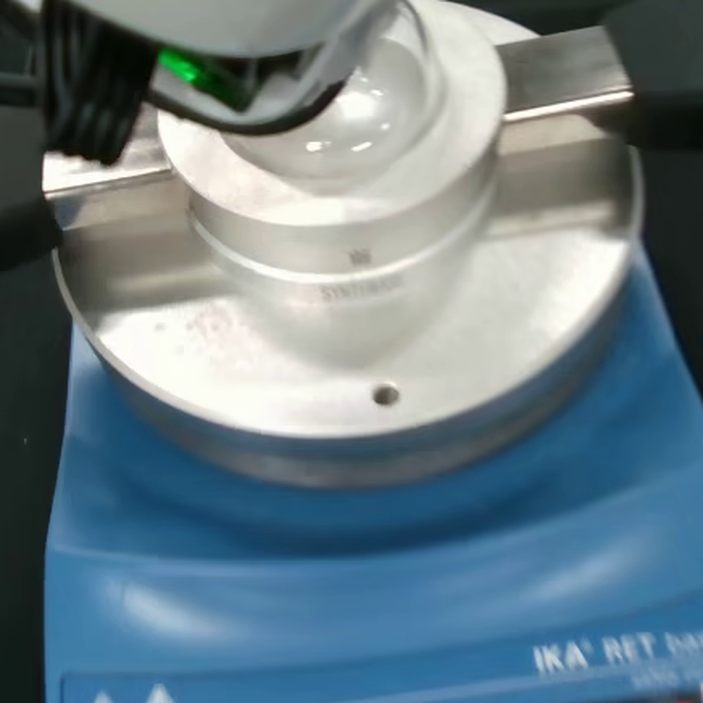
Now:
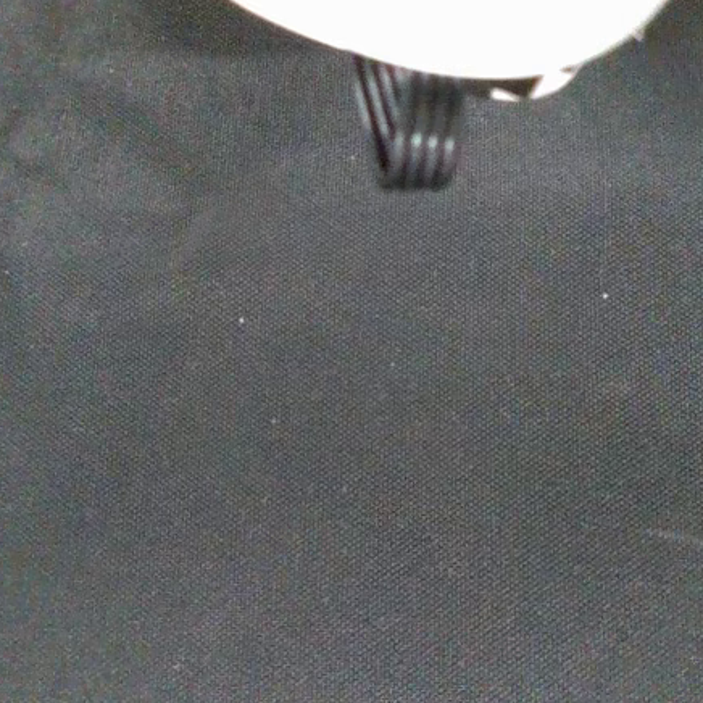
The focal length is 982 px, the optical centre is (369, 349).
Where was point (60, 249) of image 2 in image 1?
out of view
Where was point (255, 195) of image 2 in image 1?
out of view
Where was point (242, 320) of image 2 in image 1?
out of view
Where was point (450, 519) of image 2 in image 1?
out of view
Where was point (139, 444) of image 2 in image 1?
out of view
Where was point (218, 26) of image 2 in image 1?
out of view
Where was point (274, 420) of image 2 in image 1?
out of view
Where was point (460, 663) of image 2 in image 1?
out of view
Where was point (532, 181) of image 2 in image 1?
out of view
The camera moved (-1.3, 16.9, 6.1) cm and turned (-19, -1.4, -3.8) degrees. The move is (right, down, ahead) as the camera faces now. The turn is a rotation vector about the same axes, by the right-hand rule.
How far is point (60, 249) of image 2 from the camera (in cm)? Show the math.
Same point in image 1: out of view, so can't triangulate
Depth ~ 18.1 cm
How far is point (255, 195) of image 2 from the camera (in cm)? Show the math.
Same point in image 1: out of view, so can't triangulate
Depth ~ 18.2 cm
